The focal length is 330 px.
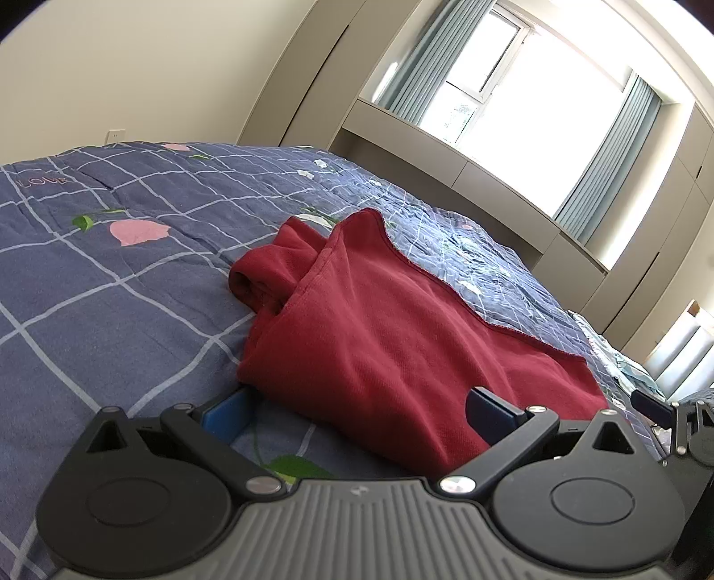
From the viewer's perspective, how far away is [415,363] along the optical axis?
20.1 cm

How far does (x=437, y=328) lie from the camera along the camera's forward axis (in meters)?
0.243

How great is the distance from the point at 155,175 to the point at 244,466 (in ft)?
1.053

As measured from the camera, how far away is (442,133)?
208.4 centimetres

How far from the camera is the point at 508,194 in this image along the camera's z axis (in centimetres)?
163.5

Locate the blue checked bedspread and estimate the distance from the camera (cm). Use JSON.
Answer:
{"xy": [111, 285], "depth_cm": 14.0}

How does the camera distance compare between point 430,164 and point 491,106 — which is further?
point 491,106

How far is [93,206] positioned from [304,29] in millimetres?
1948

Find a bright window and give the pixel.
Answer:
(512, 98)

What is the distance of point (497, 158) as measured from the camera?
6.714 feet

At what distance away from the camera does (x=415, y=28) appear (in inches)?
58.58

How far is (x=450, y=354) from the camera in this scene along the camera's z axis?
23.1 centimetres

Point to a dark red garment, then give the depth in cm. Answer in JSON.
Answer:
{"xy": [379, 330], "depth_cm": 21.3}

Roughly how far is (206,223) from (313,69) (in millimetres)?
1778

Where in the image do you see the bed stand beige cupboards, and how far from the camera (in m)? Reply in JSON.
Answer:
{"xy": [303, 89], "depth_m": 1.553}

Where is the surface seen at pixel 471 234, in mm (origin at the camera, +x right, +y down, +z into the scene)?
(385, -259, 1096)

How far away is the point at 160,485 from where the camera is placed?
5.2 cm

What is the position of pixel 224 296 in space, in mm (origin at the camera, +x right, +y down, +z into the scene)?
(-83, -8, 188)

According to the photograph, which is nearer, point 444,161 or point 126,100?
point 126,100

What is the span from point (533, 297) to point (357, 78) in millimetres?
1489

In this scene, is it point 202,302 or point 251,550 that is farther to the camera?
point 202,302
